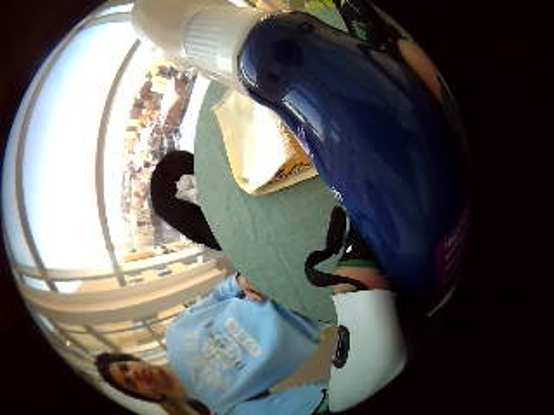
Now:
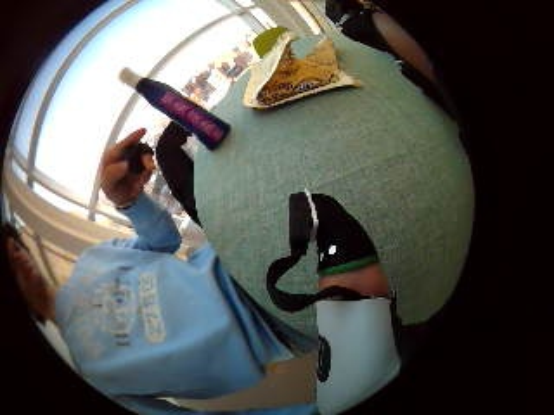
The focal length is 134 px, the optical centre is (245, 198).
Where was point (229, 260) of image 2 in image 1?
[280, 301]
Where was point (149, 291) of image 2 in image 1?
[239, 331]
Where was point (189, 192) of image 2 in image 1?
[206, 233]
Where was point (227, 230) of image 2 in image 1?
[272, 287]
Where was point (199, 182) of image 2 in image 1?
[229, 251]
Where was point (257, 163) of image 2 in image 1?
[276, 247]
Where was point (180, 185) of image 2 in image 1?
[194, 228]
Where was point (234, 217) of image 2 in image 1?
[274, 280]
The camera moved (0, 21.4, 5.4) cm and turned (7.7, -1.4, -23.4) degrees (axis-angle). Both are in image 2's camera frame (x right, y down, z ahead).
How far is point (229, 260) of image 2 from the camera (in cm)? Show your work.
Match in image 1: (280, 301)
Lens distortion: too large to triangulate
Depth ≈ 18.1 cm
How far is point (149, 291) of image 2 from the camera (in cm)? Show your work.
Match in image 1: (239, 331)
Lens distortion: too large to triangulate
Depth ≈ 17.4 cm
